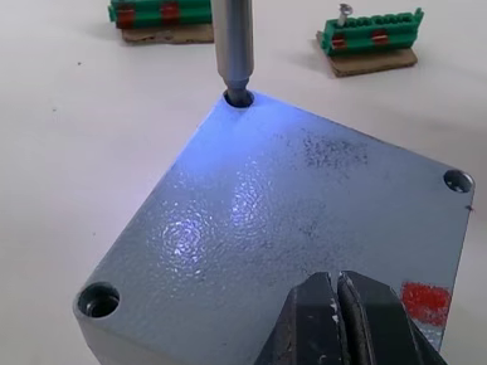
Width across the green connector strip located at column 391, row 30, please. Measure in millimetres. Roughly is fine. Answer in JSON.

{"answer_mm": 14}

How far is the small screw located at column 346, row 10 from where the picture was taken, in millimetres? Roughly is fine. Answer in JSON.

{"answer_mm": 202}

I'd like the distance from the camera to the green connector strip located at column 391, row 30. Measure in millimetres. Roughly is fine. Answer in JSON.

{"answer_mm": 213}

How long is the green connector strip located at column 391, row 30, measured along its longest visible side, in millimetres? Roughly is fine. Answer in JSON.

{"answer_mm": 43}

